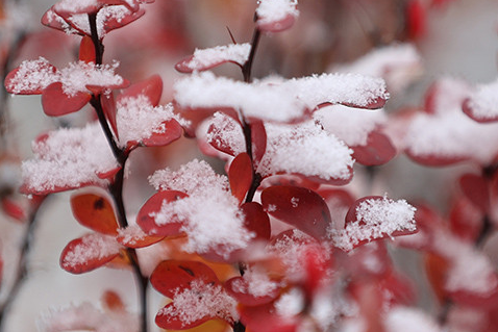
For this image, determine the depth of the red leaf at (298,208). (in m) A rough figure will do. Digits only.
=> 0.21
